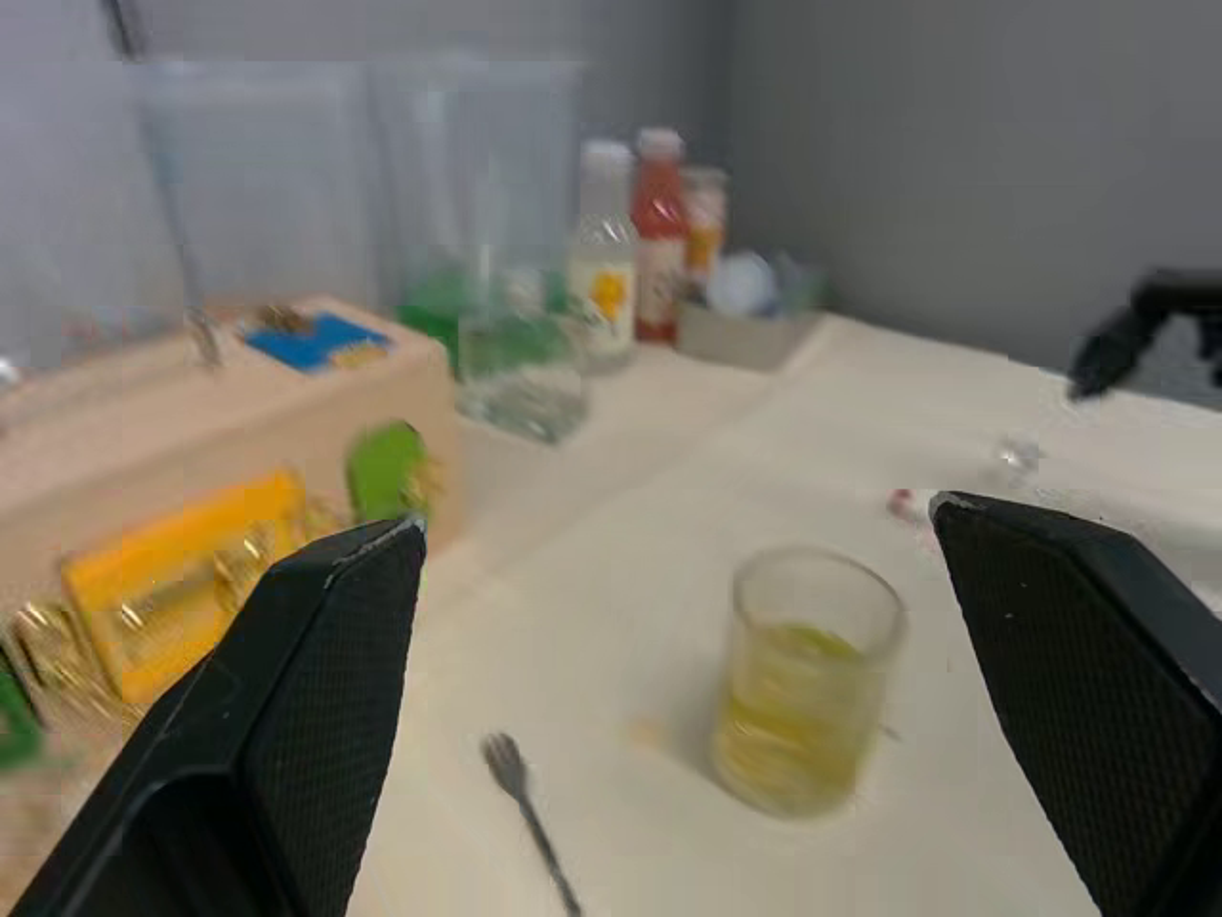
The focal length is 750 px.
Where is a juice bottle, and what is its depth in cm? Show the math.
Position in the image: (659, 218)
Edge pixels: (659, 128), (659, 341)
Span in pixels = 341 - 128 = 213 px
Real span ≈ 19.1 cm
Depth = focal length × real span / span in pixels = 750 × 19.1 / 213 = 67.3 cm
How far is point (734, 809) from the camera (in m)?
0.310
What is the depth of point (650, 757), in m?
0.331
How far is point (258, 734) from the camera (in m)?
0.058
